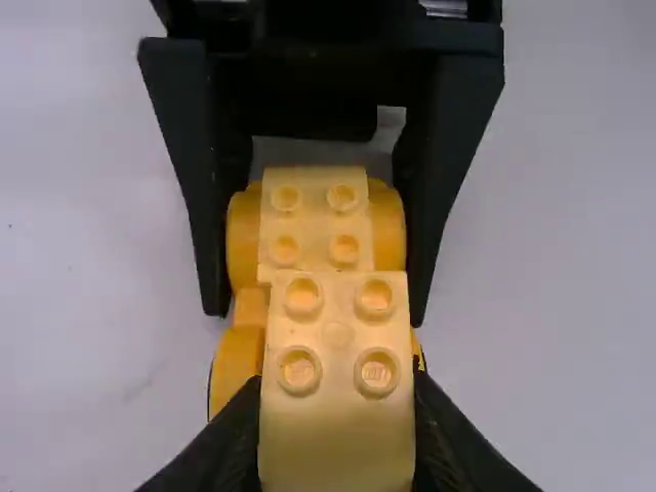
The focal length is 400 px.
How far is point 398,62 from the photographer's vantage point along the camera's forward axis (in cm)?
11.3

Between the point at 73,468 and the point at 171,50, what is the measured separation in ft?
0.409

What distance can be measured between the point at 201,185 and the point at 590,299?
0.470ft

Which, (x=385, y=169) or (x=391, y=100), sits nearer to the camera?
(x=391, y=100)

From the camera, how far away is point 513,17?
0.225 meters

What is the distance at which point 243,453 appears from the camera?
6.9 cm

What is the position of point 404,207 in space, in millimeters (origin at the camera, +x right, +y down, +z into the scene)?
(21, -13, 125)

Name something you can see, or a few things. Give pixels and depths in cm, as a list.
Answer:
- raised yellow brick (337, 432): 7.9 cm

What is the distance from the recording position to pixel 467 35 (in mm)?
105

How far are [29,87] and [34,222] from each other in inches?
3.17

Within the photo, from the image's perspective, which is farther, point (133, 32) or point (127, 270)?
point (133, 32)

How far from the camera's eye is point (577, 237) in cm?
16.1

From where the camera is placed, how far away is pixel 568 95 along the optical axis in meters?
0.198

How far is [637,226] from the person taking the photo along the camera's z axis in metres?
0.165

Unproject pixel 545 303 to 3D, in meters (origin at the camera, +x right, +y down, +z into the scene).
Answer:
(0.078, 0.020, 0.148)

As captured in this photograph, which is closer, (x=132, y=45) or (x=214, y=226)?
(x=214, y=226)

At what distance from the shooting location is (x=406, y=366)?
3.29 inches

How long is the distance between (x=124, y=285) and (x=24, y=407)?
1.87 inches
